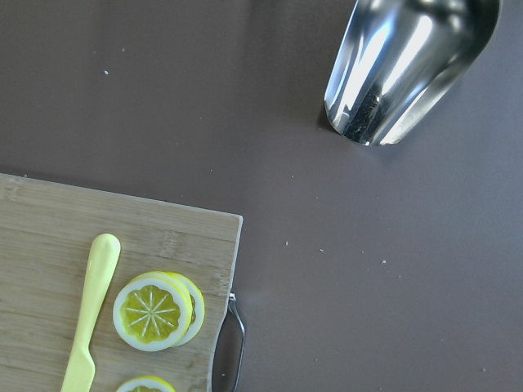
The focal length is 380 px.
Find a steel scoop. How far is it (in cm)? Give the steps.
Location: (405, 49)
Endpoints: (341, 42), (455, 80)
Size in the image = √((455 - 341)² + (80 - 42)²) = 120 px
True size ≈ 8.7 cm
Distance = focal length × true size / size in the image = 380 × 8.7 / 120 = 27.5 cm
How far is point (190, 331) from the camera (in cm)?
29.4
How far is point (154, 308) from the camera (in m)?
0.288
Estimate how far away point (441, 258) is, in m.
0.308
